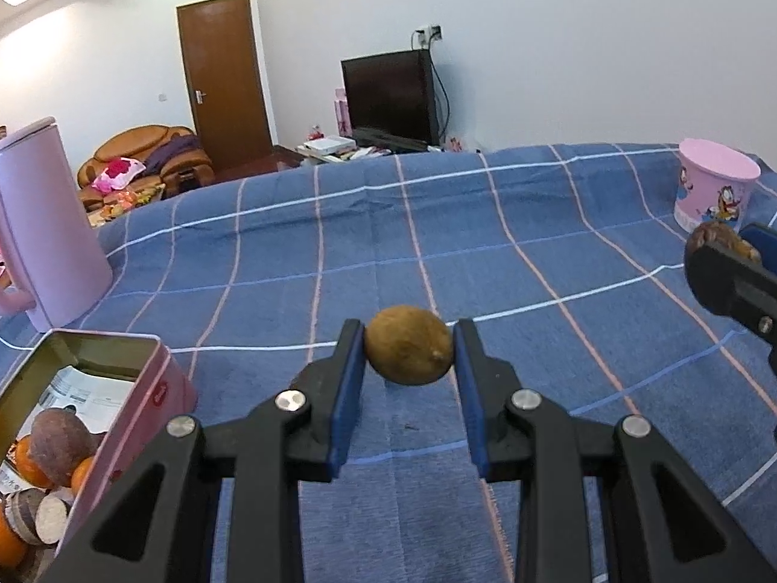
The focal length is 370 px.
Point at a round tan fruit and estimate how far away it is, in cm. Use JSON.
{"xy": [406, 343], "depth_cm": 10.6}
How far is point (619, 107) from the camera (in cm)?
97.1
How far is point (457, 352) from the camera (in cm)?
10.6
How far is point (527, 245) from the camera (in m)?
0.33
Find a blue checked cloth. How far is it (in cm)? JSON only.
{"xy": [554, 245], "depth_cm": 32.0}
